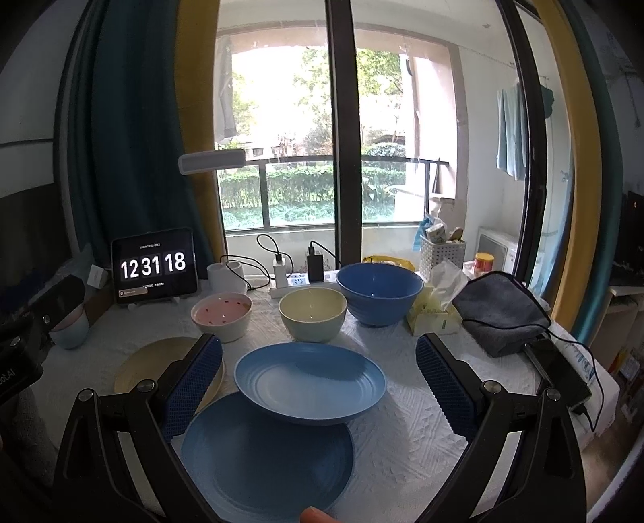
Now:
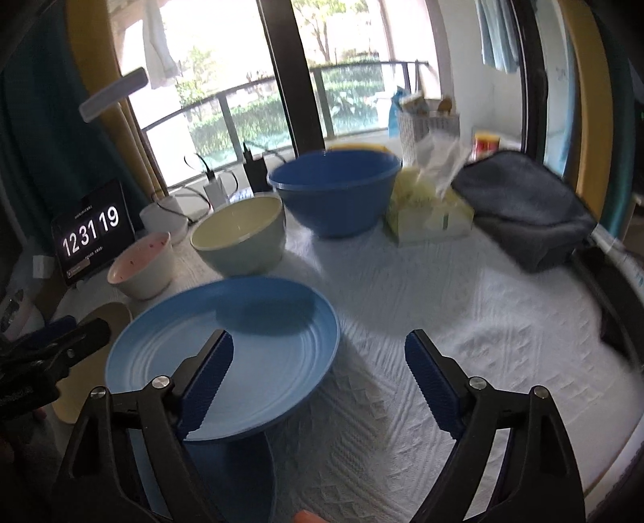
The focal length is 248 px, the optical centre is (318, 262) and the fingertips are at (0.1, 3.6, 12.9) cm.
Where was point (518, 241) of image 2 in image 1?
[488, 338]
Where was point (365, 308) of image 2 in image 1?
[393, 371]
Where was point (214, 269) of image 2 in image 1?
[287, 333]
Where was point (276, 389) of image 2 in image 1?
[346, 408]
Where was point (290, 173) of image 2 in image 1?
[350, 278]
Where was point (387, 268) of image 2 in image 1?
[406, 350]
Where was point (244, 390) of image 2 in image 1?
[325, 404]
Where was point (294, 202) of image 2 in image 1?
[352, 300]
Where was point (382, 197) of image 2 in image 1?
[408, 305]
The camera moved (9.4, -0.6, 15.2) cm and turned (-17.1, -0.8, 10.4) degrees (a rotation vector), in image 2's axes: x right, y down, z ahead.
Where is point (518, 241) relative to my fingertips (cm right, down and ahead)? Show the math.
Match in image 1: (488, 338)
Lens distortion: too large to triangulate
Estimated depth ≈ 20.1 cm
Right of the camera ≈ 21.4 cm
Down from the camera ≈ -2.3 cm
Offset = (right, down, depth) − fingertips = (21.4, -2.3, 20.1) − (0.1, 3.6, 12.9) = (21.3, -5.9, 7.2) cm
Would the fingertips close on that exact spot? no
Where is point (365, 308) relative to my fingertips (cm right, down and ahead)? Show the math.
Match in image 1: (393, 371)
Lens distortion: too large to triangulate
Estimated depth ≈ 21.8 cm
Right of the camera ≈ 4.2 cm
Down from the camera ≈ 4.2 cm
Offset = (right, down, depth) − fingertips = (4.2, 4.2, 21.8) − (0.1, 3.6, 12.9) = (4.1, 0.6, 8.9) cm
Would the fingertips close on that exact spot? no
